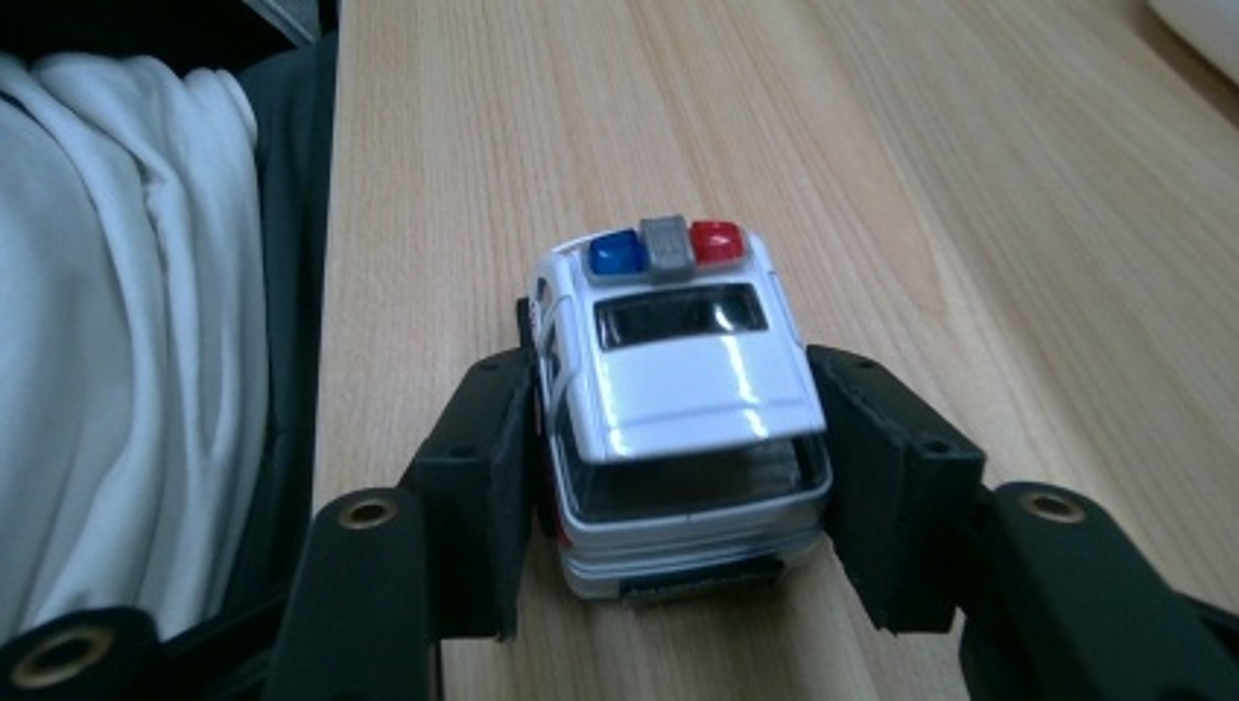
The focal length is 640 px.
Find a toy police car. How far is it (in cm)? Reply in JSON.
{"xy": [676, 395], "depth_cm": 6.6}
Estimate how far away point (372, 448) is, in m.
0.111
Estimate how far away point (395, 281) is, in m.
0.131
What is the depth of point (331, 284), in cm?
13.0
